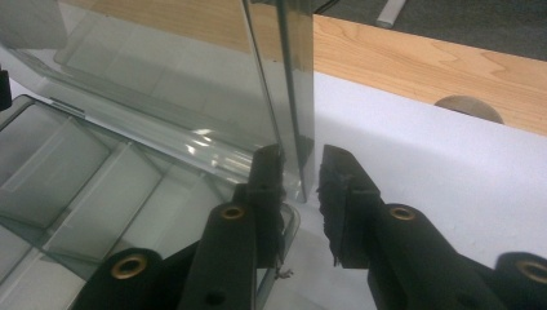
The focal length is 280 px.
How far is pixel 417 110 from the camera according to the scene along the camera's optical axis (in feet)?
0.63

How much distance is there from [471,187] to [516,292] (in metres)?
0.13

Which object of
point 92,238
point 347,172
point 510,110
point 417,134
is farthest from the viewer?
point 510,110

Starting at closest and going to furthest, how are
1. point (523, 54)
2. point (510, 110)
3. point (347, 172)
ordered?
point (347, 172)
point (510, 110)
point (523, 54)

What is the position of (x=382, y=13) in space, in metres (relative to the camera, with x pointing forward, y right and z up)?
(1.169, 0.460, 0.590)

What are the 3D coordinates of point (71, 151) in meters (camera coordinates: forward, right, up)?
(0.173, -0.125, 0.002)

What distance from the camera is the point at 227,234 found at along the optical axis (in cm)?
6.1

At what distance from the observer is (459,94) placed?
221 millimetres

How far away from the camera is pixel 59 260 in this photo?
127mm

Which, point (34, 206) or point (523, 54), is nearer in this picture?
point (34, 206)

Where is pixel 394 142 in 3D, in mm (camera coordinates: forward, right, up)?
(182, 79, 8)

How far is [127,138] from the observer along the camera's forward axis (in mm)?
156

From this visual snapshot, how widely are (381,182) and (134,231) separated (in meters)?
0.15

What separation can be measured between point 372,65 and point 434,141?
9.9cm

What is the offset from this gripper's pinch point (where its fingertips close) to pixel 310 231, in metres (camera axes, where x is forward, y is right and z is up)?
(0.046, 0.012, -0.037)

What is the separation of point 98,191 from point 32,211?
57mm

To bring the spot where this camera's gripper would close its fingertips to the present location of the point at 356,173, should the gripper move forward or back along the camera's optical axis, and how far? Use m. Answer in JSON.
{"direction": "back", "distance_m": 0.034}

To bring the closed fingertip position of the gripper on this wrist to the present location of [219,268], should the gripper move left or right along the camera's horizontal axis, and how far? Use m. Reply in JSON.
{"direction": "left", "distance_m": 0.019}

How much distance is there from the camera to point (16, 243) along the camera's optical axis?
161 millimetres

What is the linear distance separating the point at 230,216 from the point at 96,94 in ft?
0.52

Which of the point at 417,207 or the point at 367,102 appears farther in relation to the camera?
the point at 367,102

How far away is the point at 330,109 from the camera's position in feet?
0.66

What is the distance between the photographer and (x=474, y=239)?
0.484 feet

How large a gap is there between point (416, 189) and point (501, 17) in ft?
4.55

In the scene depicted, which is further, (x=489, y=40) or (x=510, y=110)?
(x=489, y=40)

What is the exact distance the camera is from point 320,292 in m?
0.14

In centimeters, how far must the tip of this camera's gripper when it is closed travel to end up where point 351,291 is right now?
7.6
